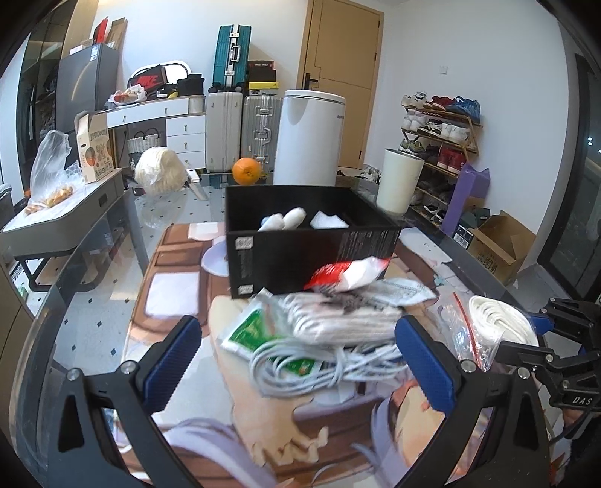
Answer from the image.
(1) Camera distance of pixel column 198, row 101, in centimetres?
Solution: It's 149.5cm away.
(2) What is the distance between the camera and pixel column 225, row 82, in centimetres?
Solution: Approximately 145.9cm.
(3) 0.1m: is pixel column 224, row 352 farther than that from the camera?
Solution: yes
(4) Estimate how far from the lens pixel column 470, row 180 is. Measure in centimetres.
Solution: Maybe 112.4cm.
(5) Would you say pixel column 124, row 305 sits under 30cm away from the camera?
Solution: yes
